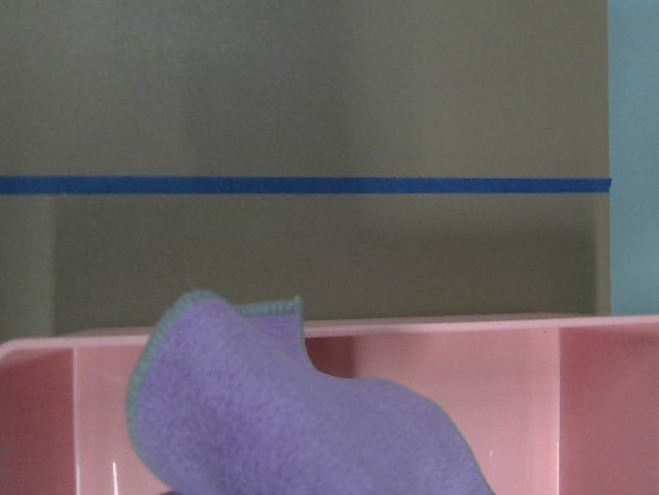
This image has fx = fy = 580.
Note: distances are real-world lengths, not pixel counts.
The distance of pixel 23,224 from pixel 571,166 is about 31.9 centimetres.
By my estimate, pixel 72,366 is 31.1 centimetres from the camera.
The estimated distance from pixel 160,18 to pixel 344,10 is 10.1 centimetres.
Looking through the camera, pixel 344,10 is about 33.6 centimetres away.
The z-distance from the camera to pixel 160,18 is 31.8 centimetres.
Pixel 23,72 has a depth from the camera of 30.7 centimetres.
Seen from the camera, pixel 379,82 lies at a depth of 34.0 centimetres.
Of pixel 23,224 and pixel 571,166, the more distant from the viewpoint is pixel 571,166.
